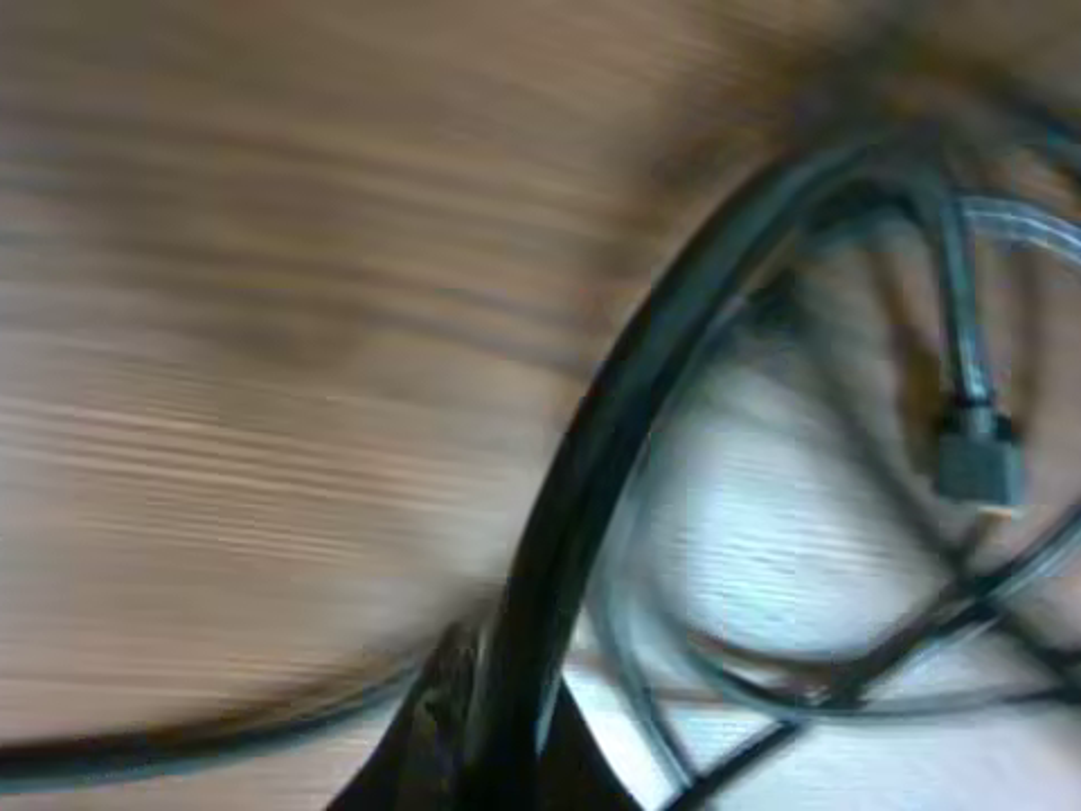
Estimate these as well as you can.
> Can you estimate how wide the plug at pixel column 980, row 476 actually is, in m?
About 0.017m.
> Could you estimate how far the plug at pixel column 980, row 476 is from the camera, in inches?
That's 6.0in.
